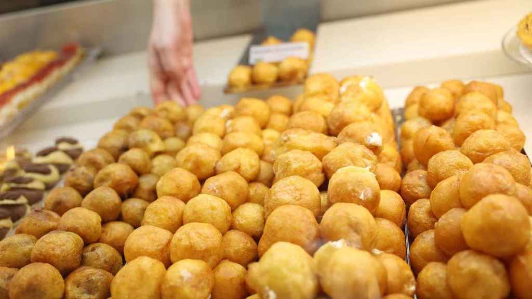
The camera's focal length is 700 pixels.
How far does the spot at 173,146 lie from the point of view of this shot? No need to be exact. About 82 centimeters from the camera.
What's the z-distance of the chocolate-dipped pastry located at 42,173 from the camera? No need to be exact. The depth is 88 centimeters.
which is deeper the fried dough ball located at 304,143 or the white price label I think the white price label.
